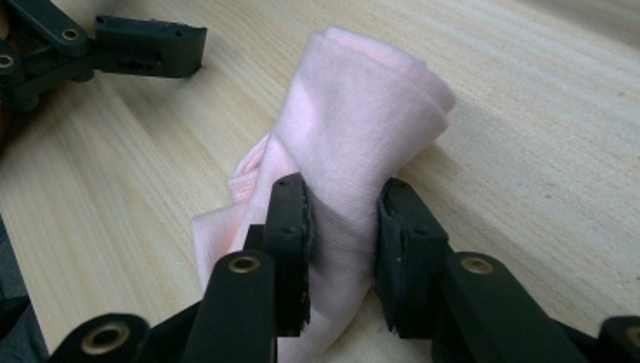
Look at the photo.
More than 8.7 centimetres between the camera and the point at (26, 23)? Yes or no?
yes
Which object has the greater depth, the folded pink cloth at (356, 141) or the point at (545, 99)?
The point at (545, 99) is further.
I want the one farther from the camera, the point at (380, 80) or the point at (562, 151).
The point at (562, 151) is further.
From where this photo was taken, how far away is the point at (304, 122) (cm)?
About 9.5 centimetres.
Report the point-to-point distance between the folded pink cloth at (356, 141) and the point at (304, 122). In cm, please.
Straight line: 1.8 centimetres.
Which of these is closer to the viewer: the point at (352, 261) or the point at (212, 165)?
The point at (352, 261), I think.
